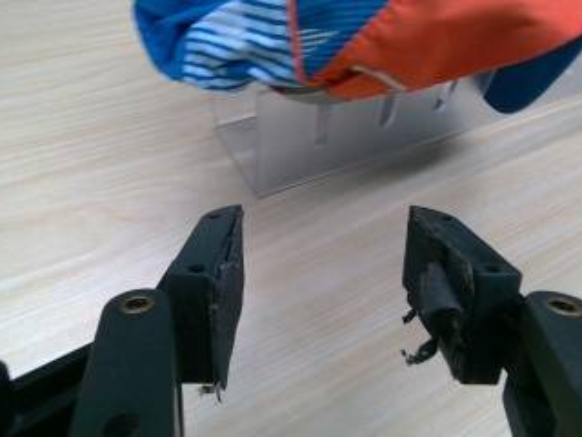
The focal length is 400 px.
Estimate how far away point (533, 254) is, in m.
0.20
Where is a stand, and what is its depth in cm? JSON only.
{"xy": [335, 137], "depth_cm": 20.1}
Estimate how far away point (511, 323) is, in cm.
7.2
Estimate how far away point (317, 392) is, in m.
0.16
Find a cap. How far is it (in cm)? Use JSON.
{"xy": [381, 35], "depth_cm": 10.9}
